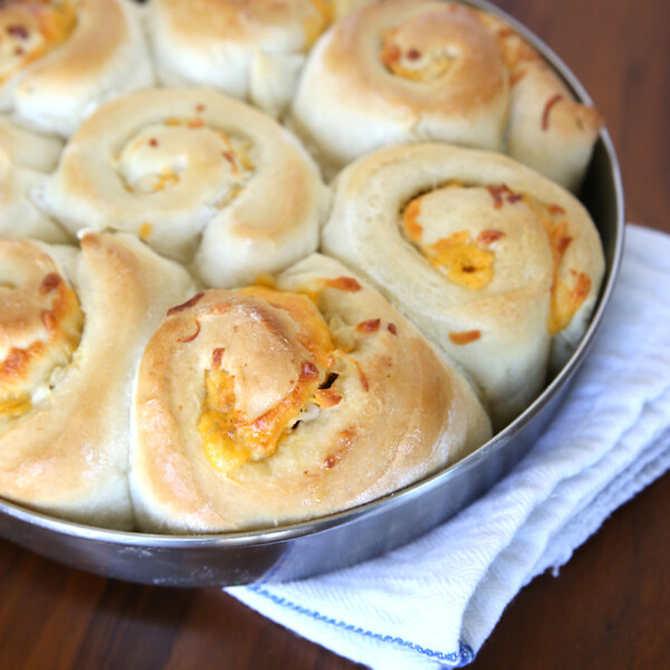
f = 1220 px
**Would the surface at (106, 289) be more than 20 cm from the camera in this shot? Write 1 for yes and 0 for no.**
1

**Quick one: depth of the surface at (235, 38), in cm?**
40.3 cm

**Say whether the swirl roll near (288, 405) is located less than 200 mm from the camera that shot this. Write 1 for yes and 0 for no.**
0

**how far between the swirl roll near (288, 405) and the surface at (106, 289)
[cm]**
6.4 cm

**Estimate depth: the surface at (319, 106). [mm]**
393 mm

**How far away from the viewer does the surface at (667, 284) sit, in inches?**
15.3 in

